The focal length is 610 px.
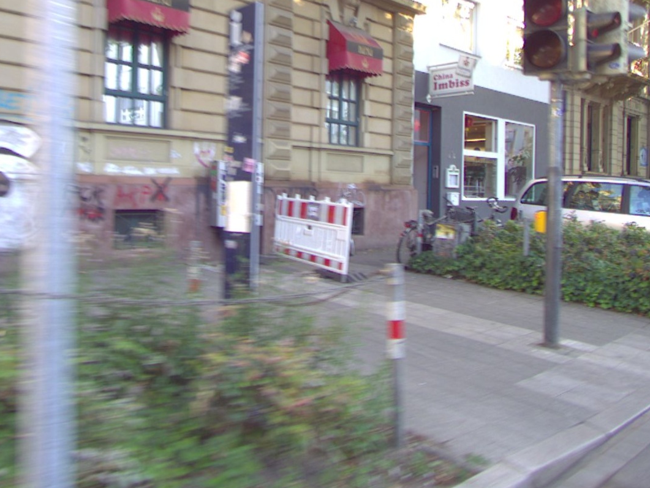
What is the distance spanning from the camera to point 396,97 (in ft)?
43.6

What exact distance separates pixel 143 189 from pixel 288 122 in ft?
10.3

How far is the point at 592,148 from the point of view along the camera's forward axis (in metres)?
22.9

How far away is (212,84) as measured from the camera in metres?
9.50

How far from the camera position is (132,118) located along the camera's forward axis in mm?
8676

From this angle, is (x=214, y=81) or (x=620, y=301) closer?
(x=620, y=301)

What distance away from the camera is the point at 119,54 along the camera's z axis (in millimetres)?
8371

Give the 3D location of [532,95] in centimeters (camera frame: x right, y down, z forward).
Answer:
(595, -419, 1846)

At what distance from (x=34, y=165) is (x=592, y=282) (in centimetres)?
728

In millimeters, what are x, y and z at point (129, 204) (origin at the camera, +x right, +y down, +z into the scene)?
(-2840, -537, 8526)

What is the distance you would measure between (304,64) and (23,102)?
5.41 metres

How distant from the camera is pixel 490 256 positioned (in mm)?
9299

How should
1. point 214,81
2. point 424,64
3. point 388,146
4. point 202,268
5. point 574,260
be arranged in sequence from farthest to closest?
point 424,64 > point 388,146 > point 214,81 > point 574,260 > point 202,268

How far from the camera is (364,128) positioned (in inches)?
497

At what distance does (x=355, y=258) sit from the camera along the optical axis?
35.2 ft

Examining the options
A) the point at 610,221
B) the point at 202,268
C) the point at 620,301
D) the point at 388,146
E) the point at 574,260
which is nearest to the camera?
the point at 202,268

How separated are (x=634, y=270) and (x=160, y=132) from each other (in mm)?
6510

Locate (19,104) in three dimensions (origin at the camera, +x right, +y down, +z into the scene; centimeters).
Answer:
(-394, -172, 728)

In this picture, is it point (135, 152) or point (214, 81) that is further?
point (214, 81)

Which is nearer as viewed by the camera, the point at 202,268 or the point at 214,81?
the point at 202,268

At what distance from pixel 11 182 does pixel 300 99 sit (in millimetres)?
5584

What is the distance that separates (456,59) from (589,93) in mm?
9105

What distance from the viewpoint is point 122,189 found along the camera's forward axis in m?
8.41
